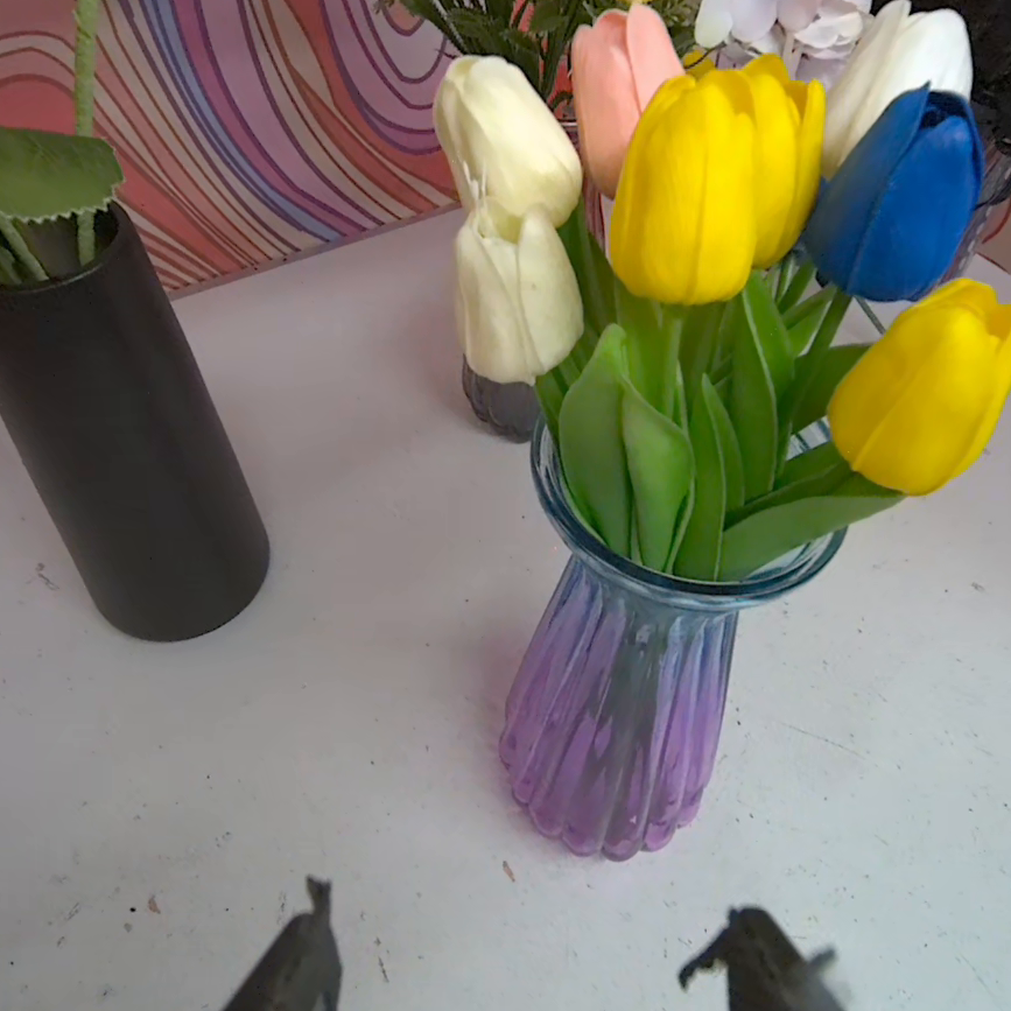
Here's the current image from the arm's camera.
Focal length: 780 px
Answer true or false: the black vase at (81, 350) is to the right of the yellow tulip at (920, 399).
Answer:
false
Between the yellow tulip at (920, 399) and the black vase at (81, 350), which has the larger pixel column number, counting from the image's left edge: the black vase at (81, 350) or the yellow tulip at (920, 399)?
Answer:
the yellow tulip
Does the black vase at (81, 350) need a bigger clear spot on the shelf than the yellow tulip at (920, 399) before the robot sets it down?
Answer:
yes
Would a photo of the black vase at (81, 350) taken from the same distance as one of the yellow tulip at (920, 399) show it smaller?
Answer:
no
